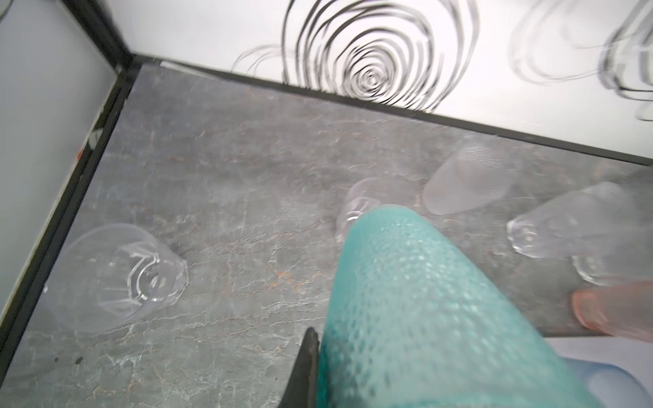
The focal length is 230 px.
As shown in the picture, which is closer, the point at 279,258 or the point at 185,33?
the point at 279,258

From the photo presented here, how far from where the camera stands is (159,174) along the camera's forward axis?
0.318m

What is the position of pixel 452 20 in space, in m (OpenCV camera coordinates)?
(0.187, -0.256, 0.334)

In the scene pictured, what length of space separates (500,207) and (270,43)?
0.474 m

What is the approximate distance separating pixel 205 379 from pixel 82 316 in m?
0.152

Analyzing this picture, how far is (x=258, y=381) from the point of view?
264 mm

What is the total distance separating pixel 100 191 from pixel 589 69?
29.88 inches

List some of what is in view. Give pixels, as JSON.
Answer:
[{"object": "teal glass", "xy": [423, 300]}]

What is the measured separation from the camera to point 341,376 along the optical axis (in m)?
0.065

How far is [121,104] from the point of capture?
1.123 ft

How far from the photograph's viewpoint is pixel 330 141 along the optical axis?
1.257 ft

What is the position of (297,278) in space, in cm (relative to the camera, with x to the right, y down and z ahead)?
(-3.6, 8.9, 30.7)

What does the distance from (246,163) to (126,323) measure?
0.231 m

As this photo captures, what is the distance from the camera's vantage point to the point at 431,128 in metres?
0.433

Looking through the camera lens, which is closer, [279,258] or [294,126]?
[279,258]

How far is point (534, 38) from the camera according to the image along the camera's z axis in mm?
344

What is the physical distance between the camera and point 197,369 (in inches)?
10.15

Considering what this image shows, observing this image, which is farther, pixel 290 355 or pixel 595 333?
pixel 595 333
